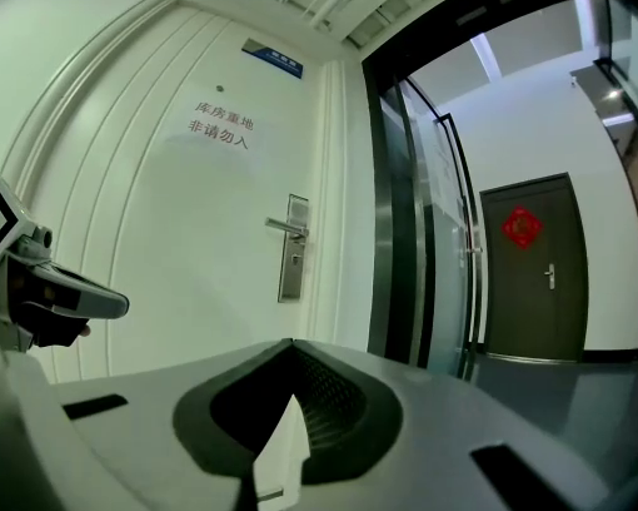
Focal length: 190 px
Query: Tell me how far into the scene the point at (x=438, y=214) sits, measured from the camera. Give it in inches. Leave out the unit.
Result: 32.0
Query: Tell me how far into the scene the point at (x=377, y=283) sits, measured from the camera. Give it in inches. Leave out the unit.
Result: 28.4
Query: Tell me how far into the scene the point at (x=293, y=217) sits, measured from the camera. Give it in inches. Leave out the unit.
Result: 22.7
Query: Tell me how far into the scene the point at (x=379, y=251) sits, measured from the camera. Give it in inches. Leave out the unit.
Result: 29.1
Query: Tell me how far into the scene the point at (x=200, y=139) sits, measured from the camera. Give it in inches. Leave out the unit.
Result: 16.3
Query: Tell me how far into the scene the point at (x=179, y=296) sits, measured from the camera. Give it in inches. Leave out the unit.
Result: 14.5
